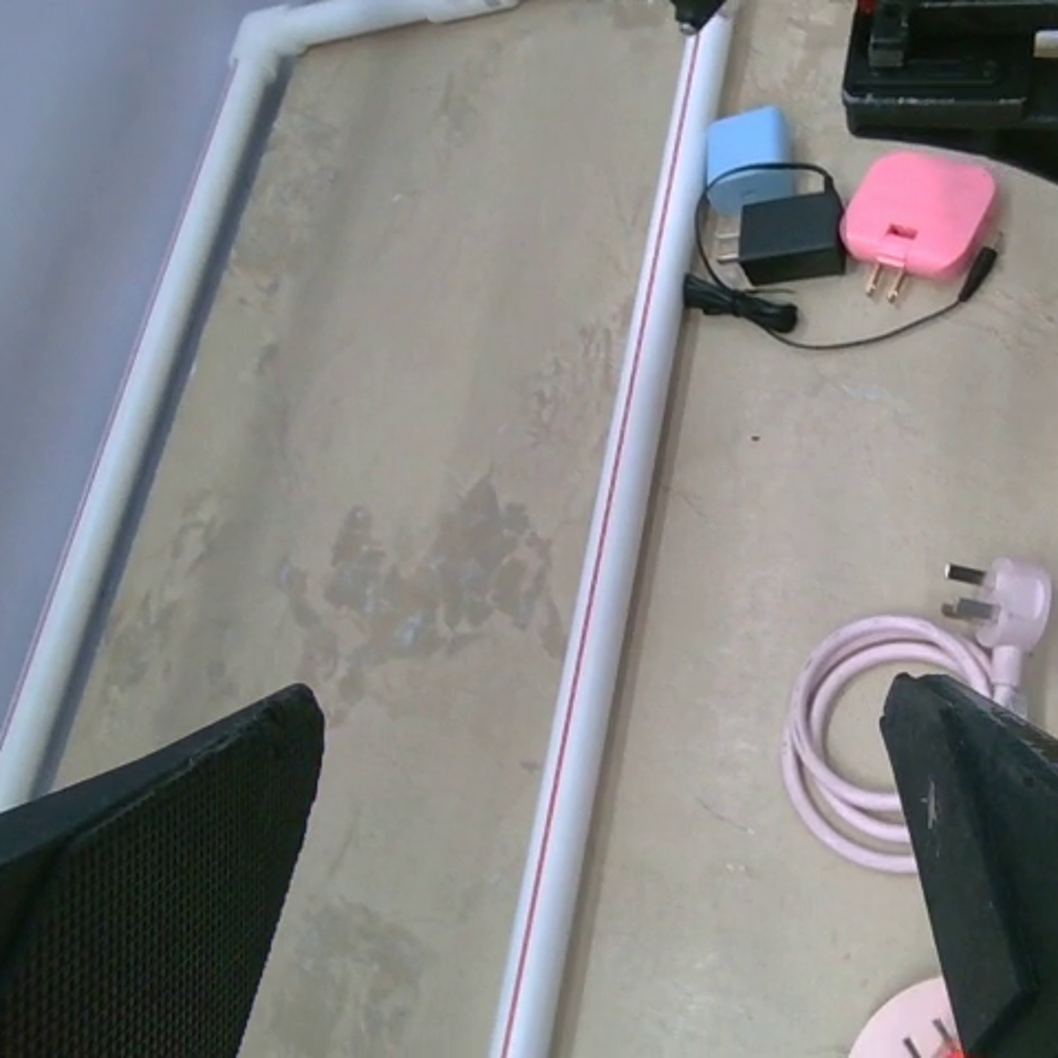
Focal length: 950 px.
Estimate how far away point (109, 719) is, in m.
0.571
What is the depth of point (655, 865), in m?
0.414
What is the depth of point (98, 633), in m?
0.599
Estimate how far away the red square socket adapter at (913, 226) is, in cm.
47.5
